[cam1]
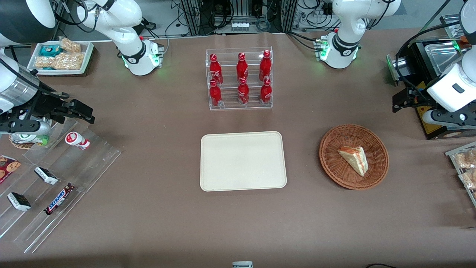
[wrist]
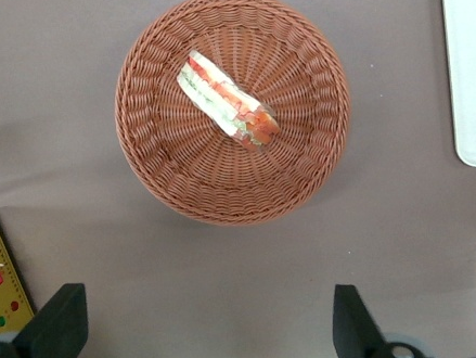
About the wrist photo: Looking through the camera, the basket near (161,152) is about 0.578 m away.
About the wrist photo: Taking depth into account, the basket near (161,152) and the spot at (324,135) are 0.222 m apart.
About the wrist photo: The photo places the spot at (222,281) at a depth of 0.654 m.
